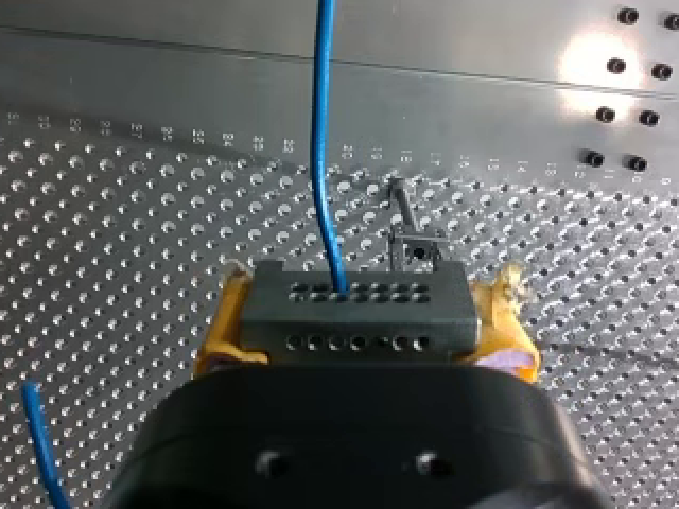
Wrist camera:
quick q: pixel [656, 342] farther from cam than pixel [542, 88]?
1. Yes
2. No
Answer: 1.
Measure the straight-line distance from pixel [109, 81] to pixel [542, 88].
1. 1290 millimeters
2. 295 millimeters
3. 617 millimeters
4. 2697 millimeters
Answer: 2.
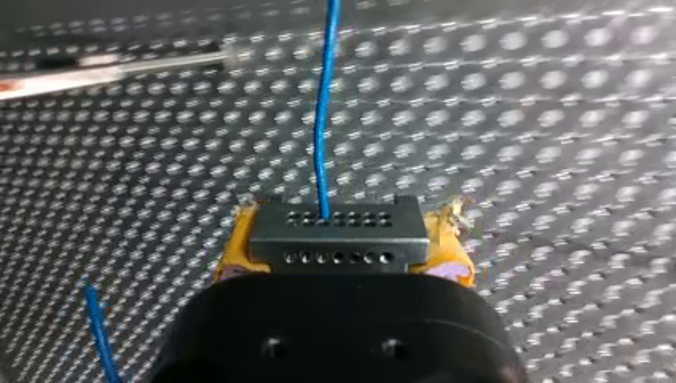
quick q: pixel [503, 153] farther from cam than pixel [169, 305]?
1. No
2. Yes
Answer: 1.
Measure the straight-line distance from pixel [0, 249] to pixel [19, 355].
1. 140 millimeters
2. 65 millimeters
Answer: 1.
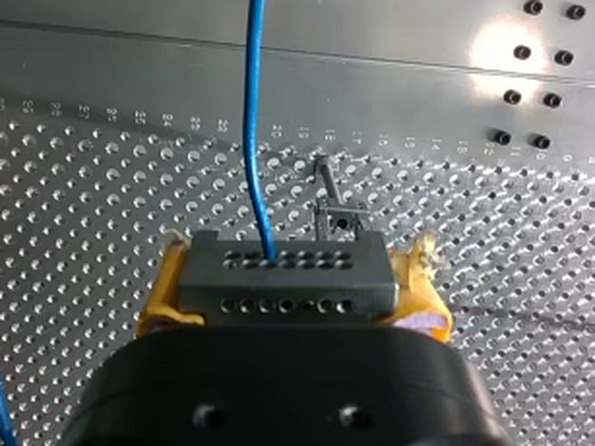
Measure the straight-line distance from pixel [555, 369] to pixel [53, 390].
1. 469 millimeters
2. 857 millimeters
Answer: 1.
